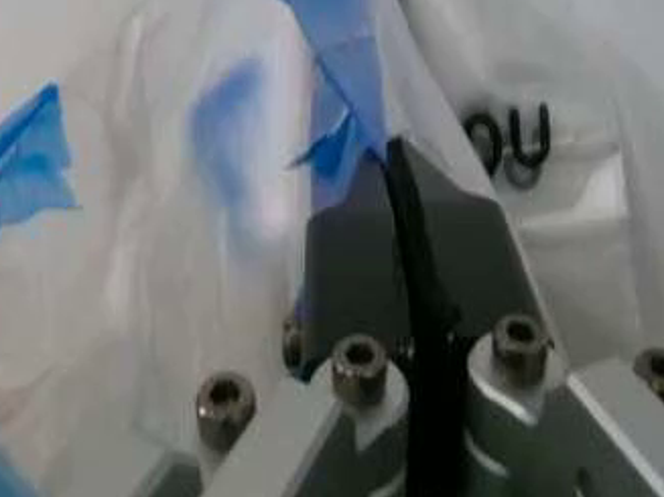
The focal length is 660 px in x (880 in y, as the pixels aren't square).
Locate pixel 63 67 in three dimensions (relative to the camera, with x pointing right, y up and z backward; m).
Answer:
(-0.260, 0.131, -0.627)

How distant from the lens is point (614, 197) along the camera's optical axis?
0.400m

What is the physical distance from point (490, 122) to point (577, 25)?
0.076 meters

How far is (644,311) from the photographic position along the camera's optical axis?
0.463m

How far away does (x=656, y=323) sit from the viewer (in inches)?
18.20

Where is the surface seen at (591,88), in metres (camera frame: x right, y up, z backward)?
(0.166, 0.077, -0.420)

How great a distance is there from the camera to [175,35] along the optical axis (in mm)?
556

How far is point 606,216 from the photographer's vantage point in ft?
1.319

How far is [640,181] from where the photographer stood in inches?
17.20

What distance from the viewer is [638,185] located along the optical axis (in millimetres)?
438

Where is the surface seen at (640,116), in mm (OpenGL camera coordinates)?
(199, 64, -424)

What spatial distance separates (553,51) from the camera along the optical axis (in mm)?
429

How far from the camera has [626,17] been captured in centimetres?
41.0

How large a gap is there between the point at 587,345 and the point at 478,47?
0.159 m
